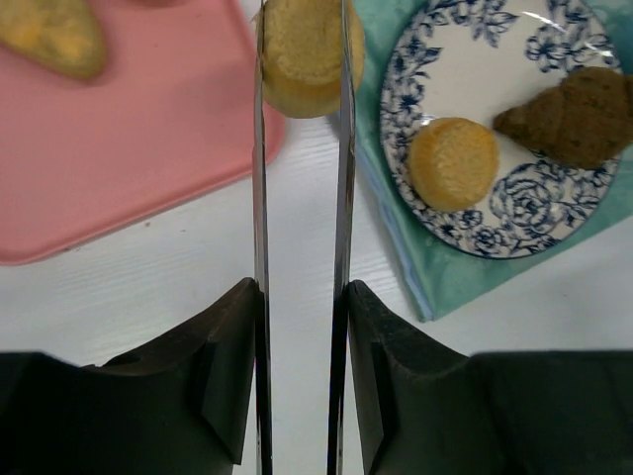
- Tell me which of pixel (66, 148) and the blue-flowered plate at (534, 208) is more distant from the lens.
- The blue-flowered plate at (534, 208)
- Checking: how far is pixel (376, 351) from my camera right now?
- 79mm
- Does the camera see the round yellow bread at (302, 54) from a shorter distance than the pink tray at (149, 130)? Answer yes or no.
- Yes
